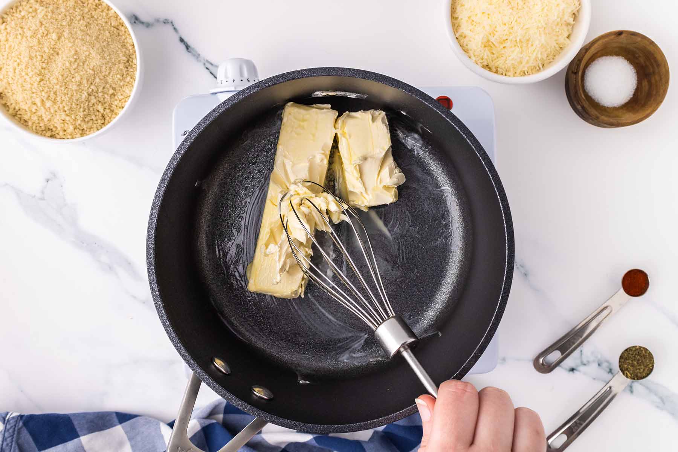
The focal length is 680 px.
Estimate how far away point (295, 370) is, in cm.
44.8
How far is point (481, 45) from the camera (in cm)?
43.6
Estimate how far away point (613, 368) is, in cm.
48.4
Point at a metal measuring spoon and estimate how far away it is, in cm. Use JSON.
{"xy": [593, 321], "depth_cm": 47.8}
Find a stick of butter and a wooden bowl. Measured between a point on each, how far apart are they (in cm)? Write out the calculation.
Stick of butter: at (289, 168), depth: about 42.1 cm
Wooden bowl: at (643, 69), depth: about 45.8 cm
Offset in the image plane: about 24.5 cm
Depth offset = 45.8 - 42.1 = 3.7 cm
Straight-line distance = sqrt(offset in the image plane^2 + depth offset^2) = sqrt(24.5^2 + 3.7^2) = 24.8 cm
